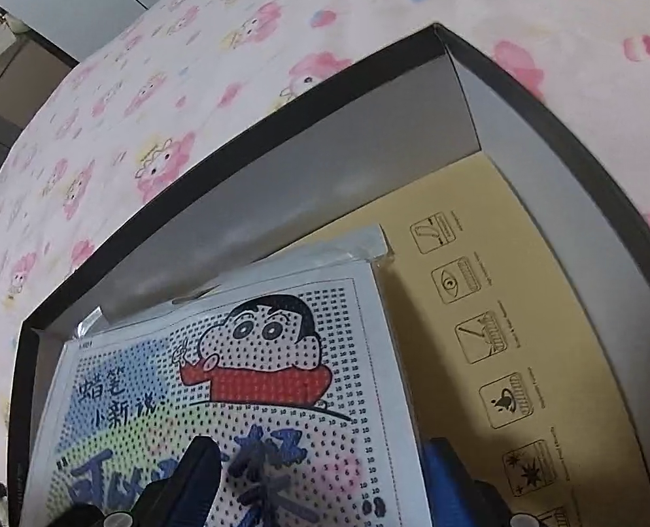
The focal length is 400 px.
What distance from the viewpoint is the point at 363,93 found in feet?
0.521

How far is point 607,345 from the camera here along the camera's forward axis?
123mm

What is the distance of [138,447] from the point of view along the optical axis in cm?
14.0

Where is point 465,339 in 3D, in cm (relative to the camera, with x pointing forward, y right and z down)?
(15.9, 5.9, 3.0)

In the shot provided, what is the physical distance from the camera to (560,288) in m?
0.150

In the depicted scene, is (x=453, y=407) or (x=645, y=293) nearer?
(x=645, y=293)

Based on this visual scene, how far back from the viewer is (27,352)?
0.208m

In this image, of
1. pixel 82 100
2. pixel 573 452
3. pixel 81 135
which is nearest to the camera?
pixel 573 452

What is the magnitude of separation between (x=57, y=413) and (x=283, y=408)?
4.89 inches

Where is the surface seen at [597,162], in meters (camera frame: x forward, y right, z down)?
(0.083, 0.067, -0.029)

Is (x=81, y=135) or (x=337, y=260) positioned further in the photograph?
(x=81, y=135)

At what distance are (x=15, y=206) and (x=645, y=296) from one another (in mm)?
954

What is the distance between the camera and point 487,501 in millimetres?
74

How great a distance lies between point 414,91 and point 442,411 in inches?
5.32

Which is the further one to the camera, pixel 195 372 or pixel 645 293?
pixel 195 372

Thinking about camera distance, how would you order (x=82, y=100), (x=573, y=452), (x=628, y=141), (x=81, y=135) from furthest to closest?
(x=82, y=100) > (x=81, y=135) > (x=628, y=141) > (x=573, y=452)

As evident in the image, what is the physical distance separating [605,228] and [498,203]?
0.089 metres

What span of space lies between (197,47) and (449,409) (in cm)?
54.3

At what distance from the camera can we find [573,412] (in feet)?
0.410

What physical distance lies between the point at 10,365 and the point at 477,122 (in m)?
0.568

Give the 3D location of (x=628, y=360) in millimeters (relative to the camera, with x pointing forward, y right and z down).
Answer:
(106, 103, 27)

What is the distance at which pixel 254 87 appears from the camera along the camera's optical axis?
349 mm

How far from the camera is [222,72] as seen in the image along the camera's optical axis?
0.401 metres
